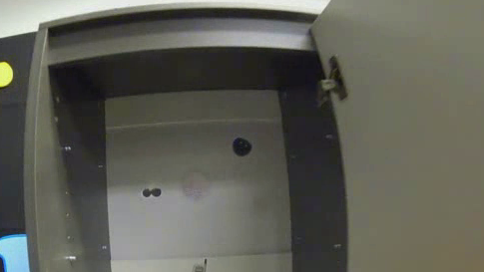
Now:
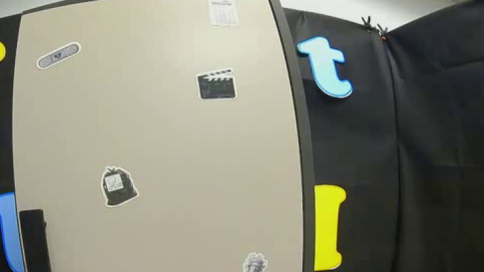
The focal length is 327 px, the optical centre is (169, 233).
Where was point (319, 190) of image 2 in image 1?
hidden
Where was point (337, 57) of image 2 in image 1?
hidden
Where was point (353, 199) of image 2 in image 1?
hidden
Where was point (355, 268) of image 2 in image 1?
out of view
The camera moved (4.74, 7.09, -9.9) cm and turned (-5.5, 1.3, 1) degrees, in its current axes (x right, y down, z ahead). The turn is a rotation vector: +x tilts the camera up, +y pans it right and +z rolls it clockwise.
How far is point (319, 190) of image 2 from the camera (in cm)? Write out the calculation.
In image 1: hidden, so can't triangulate
Depth by eye ≈ 89.8 cm
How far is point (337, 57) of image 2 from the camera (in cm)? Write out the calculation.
In image 1: hidden, so can't triangulate
Depth by eye ≈ 82.4 cm
